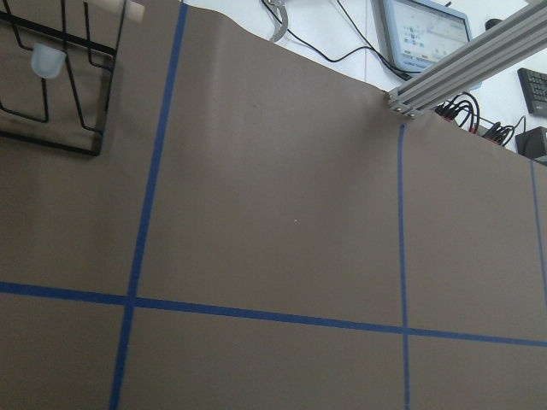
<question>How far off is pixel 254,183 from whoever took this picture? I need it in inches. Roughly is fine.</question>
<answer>around 21in</answer>
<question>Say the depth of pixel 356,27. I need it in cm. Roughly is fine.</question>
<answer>around 83cm</answer>
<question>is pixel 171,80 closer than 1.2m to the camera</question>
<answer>yes</answer>
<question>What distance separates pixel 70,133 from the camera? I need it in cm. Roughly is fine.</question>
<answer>around 43cm</answer>
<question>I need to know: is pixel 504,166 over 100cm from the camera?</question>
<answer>no</answer>
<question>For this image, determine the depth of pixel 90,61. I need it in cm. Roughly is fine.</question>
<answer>around 46cm</answer>
